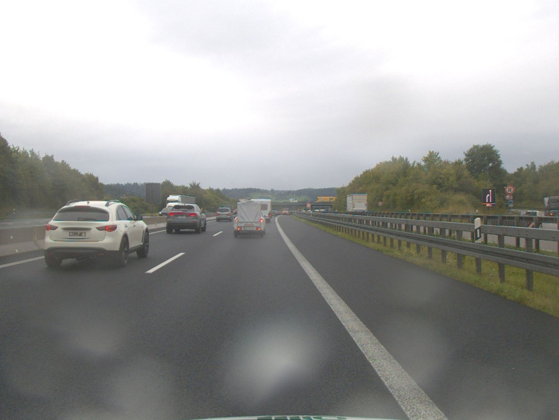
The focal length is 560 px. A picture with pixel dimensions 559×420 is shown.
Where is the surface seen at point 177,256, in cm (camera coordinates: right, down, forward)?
(-323, 139, 1783)

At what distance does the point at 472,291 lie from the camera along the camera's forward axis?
35.2ft

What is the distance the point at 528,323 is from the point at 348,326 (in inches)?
99.7

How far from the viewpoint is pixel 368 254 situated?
1932cm

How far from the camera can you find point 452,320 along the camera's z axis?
7.96 metres

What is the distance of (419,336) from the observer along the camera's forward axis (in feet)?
22.4

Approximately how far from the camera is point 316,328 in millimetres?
7294

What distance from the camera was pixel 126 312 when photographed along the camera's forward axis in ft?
27.1

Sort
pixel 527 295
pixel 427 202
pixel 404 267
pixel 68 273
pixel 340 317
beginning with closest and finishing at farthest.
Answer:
pixel 340 317, pixel 527 295, pixel 68 273, pixel 404 267, pixel 427 202

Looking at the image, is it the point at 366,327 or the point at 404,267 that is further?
the point at 404,267

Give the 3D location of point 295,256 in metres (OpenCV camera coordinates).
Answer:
(0.52, 1.42, 18.13)

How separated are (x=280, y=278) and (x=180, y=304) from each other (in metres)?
3.86

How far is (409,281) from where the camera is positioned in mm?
12072

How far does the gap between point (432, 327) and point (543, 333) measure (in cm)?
138

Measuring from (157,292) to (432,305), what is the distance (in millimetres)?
4855

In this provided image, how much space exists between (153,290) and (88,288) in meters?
1.32

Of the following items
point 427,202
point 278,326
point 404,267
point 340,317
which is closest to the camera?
point 278,326

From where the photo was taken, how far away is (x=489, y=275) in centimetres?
1339

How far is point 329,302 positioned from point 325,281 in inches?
106

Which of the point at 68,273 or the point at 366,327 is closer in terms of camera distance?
the point at 366,327

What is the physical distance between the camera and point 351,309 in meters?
8.79

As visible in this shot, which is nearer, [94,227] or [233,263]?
[94,227]

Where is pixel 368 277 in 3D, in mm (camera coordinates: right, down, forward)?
(2039, 1465, 12993)
